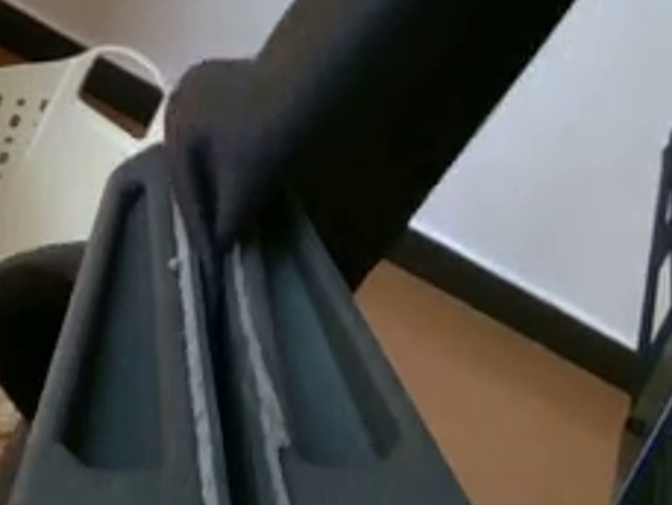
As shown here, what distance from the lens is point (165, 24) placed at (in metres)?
1.640

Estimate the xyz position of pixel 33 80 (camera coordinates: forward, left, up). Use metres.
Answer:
(1.212, 0.401, 0.230)

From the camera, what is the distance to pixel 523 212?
1722mm

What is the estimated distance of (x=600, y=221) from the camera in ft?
5.584

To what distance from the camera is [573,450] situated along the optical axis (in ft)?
5.615

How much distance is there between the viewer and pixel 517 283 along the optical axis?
5.934 ft

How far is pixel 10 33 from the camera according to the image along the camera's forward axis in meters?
1.680

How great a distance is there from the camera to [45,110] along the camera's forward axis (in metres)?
1.253

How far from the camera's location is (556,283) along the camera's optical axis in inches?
70.37

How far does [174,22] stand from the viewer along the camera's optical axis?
1.635 metres
